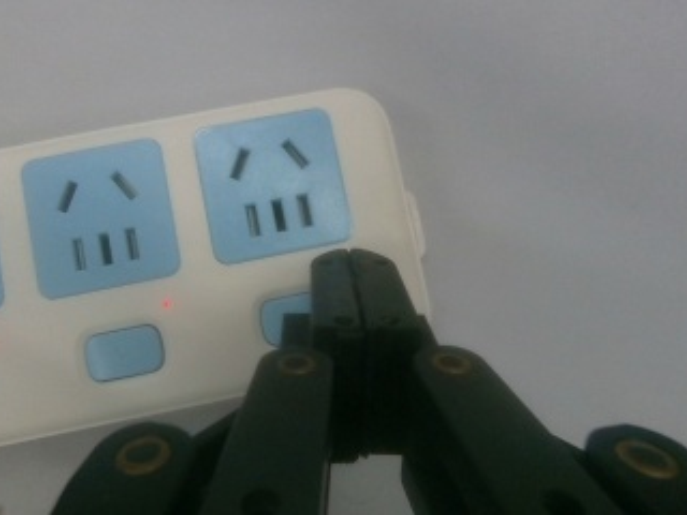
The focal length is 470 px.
Question: What distance is the point at [486, 26] from the camera at? Report lengths in cm. Just the number.
Answer: 15.7

Question: Estimate depth: the point at [286, 219]. Report lengths in cm. Just the number.
Answer: 11.2

Question: Give the depth of the point at [282, 67] relative to the camera. Report lengths in cm. Just the number.
Answer: 14.7

